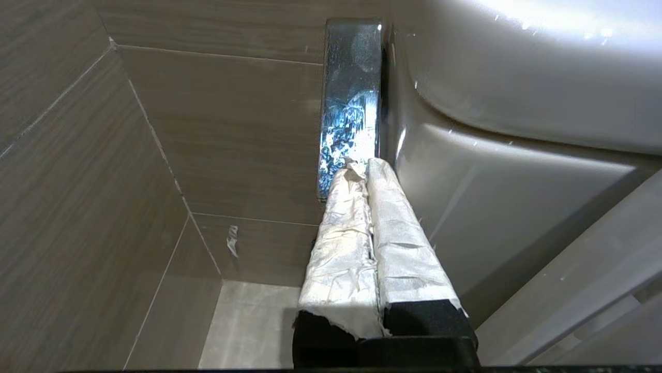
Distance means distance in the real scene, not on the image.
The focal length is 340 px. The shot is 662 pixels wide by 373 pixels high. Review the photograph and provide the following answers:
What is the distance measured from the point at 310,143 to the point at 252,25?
17.7 centimetres

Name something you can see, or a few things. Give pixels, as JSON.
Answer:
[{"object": "chrome flush lever", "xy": [351, 78]}]

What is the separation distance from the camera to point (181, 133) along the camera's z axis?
1.578 feet

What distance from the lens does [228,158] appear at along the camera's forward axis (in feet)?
1.709

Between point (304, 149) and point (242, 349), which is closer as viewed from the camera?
point (304, 149)

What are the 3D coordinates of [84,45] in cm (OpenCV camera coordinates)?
(-26.5, -15.6, 36.1)

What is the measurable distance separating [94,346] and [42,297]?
0.120 m

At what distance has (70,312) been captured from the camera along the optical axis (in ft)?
1.221

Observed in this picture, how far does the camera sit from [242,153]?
1.675 ft

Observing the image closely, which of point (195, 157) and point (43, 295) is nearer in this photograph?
point (43, 295)

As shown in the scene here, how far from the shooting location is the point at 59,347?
0.359 m

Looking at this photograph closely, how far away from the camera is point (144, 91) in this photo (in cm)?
42.3

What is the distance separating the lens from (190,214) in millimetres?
649

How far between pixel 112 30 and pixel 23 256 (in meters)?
0.245

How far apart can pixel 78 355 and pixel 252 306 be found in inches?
16.76

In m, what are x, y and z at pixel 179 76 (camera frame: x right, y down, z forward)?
(-0.181, -0.137, 0.404)

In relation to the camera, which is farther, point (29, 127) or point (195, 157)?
point (195, 157)

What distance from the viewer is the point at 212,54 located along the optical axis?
37.9 cm
